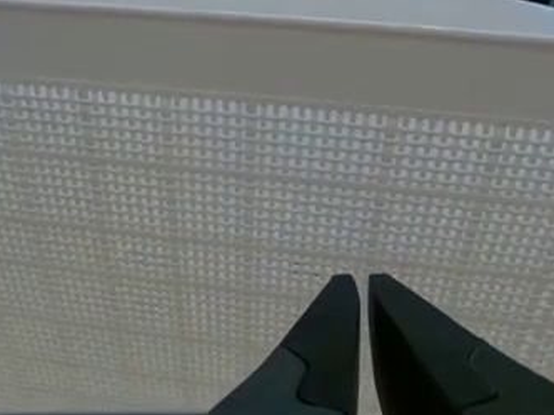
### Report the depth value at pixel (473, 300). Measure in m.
0.168

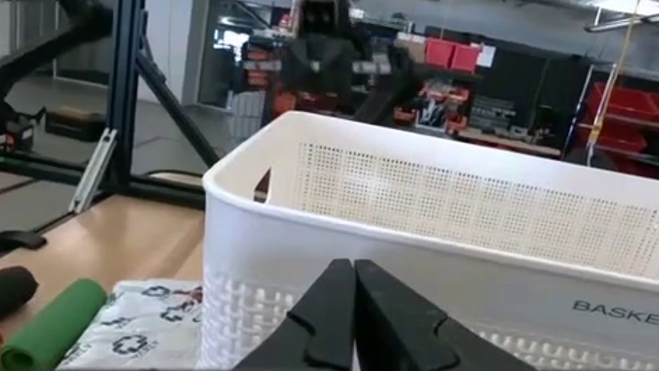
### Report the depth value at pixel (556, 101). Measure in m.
4.225

